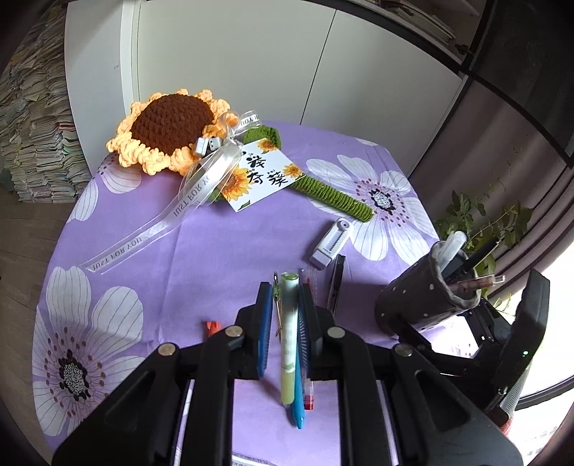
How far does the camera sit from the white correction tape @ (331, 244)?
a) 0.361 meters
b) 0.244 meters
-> b)
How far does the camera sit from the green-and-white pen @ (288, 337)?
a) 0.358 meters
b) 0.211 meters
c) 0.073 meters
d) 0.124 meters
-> d)
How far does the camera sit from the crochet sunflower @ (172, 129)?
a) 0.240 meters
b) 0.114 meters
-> a)
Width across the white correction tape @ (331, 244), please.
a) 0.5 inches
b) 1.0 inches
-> b)
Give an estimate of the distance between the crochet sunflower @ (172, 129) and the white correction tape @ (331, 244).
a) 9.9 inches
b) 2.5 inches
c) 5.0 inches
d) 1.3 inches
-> a)
